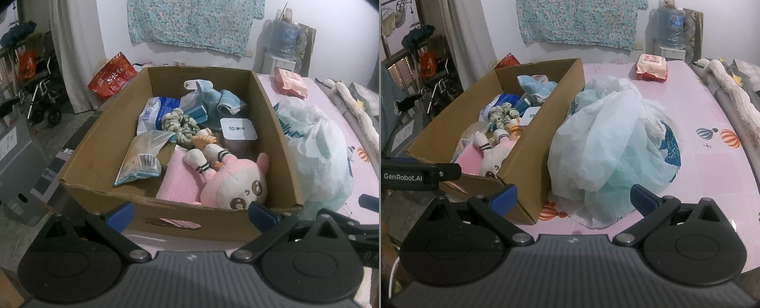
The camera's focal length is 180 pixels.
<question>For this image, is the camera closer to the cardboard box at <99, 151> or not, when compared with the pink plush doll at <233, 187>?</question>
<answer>No</answer>
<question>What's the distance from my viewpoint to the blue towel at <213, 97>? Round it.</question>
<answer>36 centimeters</answer>
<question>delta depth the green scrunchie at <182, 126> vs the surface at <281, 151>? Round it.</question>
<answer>14 centimeters</answer>
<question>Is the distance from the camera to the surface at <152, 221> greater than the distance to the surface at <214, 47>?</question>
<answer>No</answer>
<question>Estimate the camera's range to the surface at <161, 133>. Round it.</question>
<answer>31 centimeters</answer>
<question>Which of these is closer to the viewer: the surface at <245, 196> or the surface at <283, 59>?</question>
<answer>The surface at <245, 196></answer>
